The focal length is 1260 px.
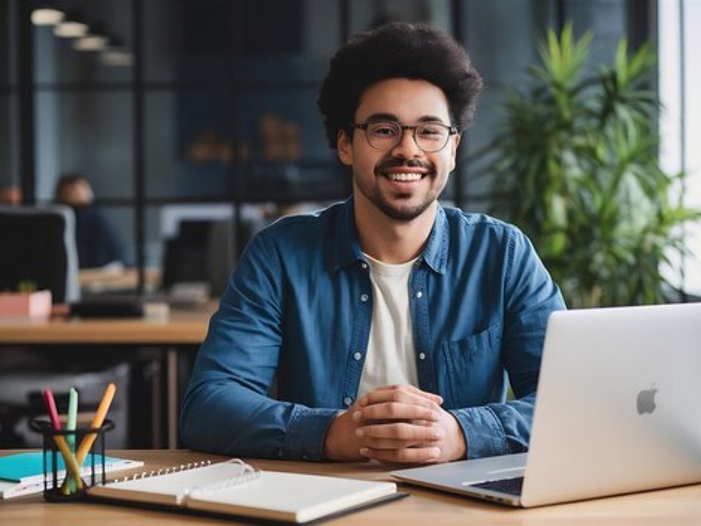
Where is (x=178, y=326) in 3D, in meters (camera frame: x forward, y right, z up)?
(3.86, -0.53, -0.19)

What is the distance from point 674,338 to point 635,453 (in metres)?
0.17

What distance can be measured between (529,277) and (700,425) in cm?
67

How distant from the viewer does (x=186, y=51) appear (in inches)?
289

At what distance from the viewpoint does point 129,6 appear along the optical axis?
7301mm

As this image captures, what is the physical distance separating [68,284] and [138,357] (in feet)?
1.51

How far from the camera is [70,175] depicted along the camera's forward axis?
7401mm

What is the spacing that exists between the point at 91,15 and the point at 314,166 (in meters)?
1.56

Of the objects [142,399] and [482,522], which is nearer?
[482,522]

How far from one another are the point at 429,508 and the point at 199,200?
19.1 feet

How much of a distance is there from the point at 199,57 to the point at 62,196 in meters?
1.14

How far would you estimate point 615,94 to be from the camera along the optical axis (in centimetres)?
564

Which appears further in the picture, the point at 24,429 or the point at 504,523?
the point at 24,429

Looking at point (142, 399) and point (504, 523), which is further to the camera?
point (142, 399)

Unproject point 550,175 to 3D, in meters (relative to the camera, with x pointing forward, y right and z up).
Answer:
(5.60, 0.89, 0.39)

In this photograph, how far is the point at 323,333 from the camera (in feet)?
7.68

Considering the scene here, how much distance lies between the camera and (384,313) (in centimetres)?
236

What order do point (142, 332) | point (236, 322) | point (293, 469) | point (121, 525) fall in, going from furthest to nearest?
point (142, 332)
point (236, 322)
point (293, 469)
point (121, 525)

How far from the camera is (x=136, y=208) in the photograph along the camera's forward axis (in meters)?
7.35

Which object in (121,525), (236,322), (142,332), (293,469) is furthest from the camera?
(142,332)

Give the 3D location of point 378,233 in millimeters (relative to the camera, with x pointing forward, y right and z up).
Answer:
(2387, 54, 55)

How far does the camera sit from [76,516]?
63.4 inches

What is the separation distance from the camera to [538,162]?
5596 millimetres
